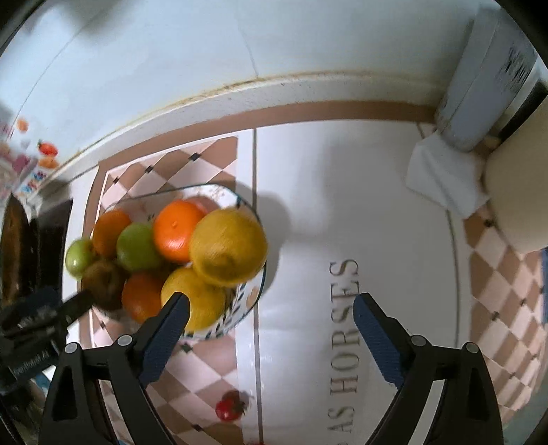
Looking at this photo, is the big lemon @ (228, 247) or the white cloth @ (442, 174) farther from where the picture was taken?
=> The white cloth is further away.
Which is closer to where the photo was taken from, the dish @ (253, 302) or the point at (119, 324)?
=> The dish @ (253, 302), by the look of it.
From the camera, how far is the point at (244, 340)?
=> It's about 19.4 cm away.
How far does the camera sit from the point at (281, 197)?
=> The point at (281, 197) sits about 23.0 cm away.
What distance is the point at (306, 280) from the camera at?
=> 20.1 cm.
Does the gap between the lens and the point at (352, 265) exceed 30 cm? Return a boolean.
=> false
